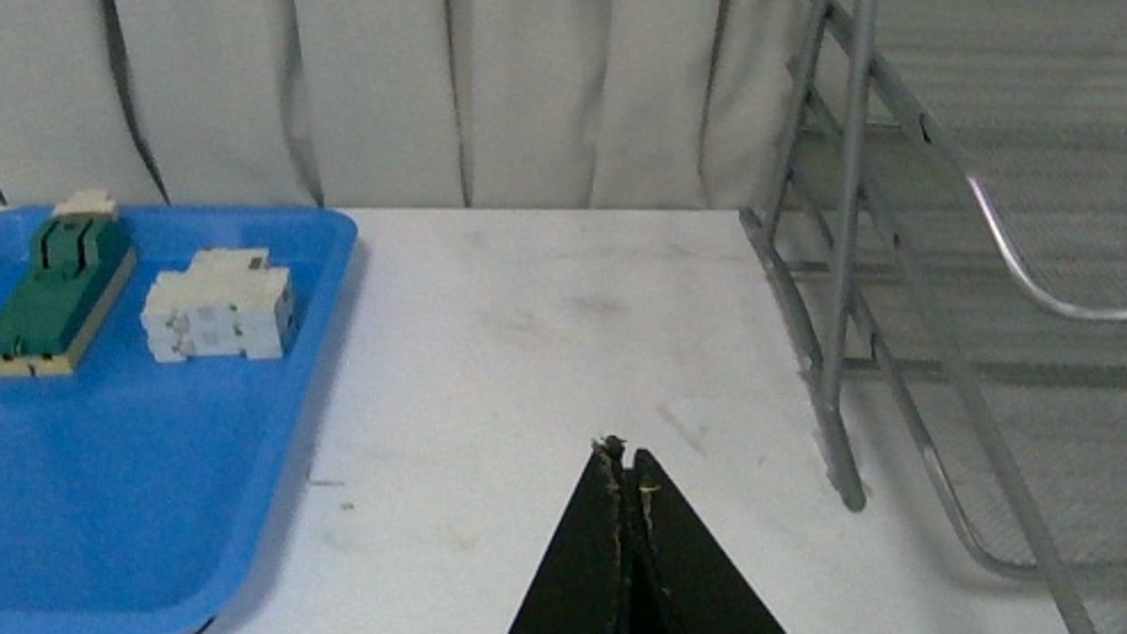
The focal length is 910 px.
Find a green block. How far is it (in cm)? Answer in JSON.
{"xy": [55, 297], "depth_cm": 53.8}
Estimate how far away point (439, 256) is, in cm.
64.6
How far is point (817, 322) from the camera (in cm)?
55.7
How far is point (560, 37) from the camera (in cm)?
60.9
